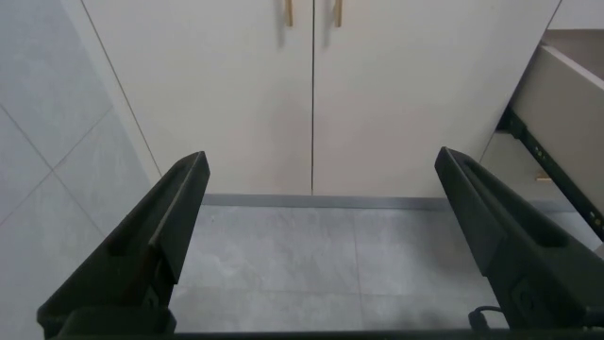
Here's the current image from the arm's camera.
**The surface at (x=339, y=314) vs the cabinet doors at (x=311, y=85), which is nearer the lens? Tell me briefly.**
the cabinet doors at (x=311, y=85)

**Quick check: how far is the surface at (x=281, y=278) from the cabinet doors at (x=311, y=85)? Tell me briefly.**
About 51.3 cm, straight-line.

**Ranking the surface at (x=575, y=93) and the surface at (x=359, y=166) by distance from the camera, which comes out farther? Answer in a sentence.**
The surface at (x=359, y=166) sits farther back.

